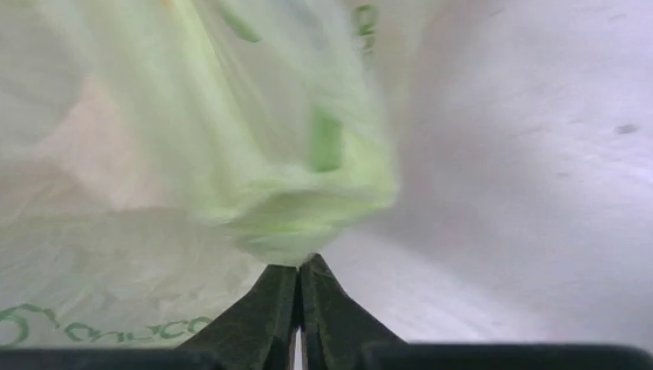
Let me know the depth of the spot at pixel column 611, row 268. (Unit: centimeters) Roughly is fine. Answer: Close to 22 cm.
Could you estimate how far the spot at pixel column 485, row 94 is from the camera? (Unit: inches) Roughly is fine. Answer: Close to 10 in.
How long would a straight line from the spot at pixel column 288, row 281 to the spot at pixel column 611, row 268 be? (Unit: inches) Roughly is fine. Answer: 7 in
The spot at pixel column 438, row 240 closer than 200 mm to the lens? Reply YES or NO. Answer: NO.
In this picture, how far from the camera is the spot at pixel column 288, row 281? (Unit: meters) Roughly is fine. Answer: Around 0.12 m.
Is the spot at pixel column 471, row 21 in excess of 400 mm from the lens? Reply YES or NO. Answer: NO.
